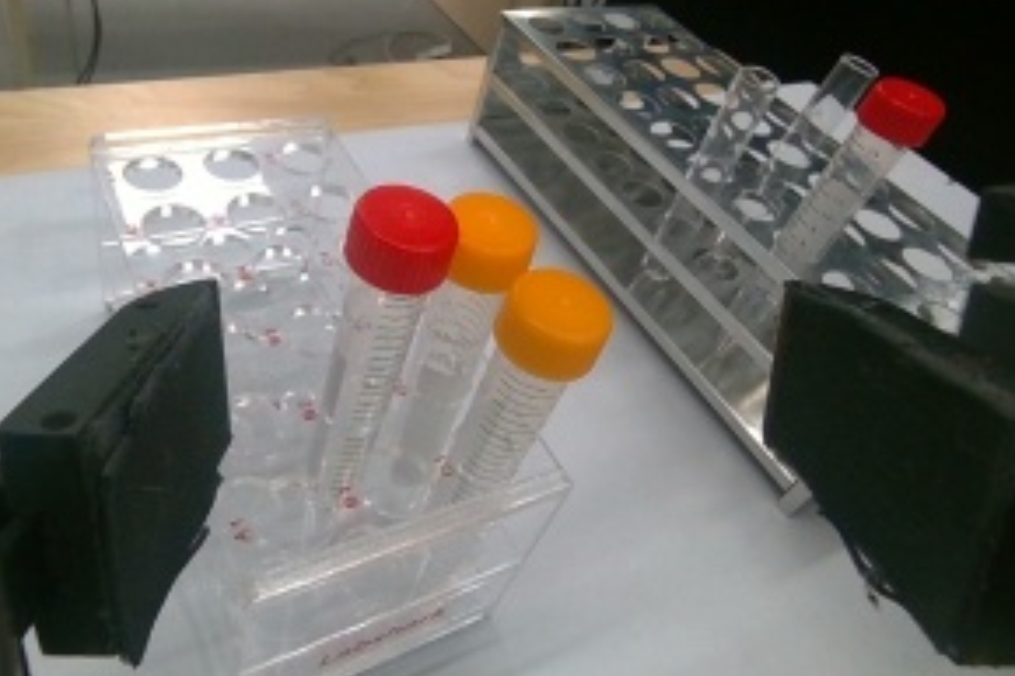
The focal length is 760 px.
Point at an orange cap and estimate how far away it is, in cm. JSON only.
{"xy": [551, 330], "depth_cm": 13.9}
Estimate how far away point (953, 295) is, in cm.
26.3
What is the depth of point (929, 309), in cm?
25.4
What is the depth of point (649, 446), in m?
0.285
